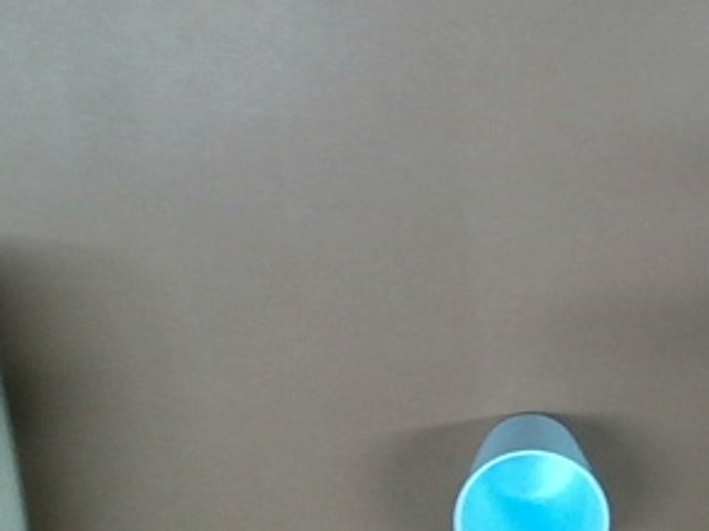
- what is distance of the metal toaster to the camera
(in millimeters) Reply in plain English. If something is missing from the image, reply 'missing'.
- missing
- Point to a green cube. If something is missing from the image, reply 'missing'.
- missing
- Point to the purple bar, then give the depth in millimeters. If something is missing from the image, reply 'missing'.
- missing
